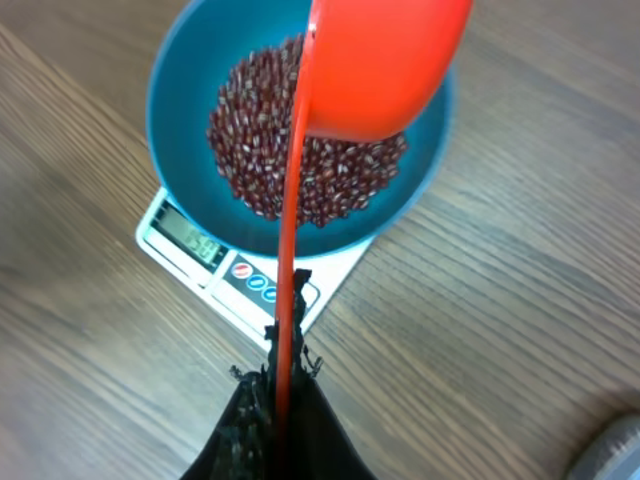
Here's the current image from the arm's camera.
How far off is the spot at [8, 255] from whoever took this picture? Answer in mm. About 369 mm from the camera.
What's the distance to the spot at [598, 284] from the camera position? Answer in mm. It's about 302 mm away.
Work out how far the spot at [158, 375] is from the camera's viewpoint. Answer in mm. I'd say 346 mm.
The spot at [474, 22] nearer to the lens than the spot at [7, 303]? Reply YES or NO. YES.
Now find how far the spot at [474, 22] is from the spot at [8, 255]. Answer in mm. ~430 mm
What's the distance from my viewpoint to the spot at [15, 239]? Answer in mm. 368 mm, roughly.
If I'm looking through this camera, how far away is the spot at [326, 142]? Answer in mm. About 273 mm.
